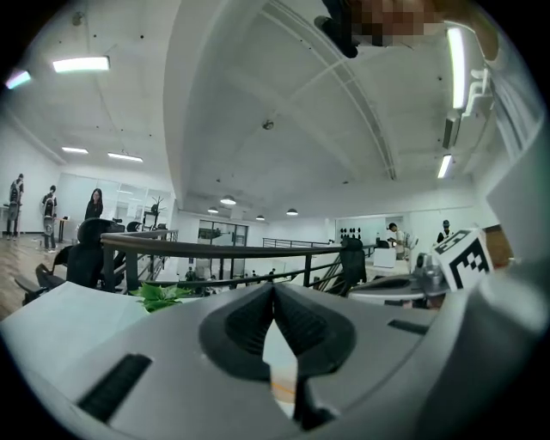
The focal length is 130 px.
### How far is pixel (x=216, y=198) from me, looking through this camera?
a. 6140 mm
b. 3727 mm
a. 6140 mm

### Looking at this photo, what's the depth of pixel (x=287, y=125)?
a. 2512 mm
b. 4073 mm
a. 2512 mm

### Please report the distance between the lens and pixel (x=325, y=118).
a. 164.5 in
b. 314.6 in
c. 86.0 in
c. 86.0 in

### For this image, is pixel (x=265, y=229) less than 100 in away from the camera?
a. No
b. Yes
a. No

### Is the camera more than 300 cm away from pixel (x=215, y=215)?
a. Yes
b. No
a. Yes

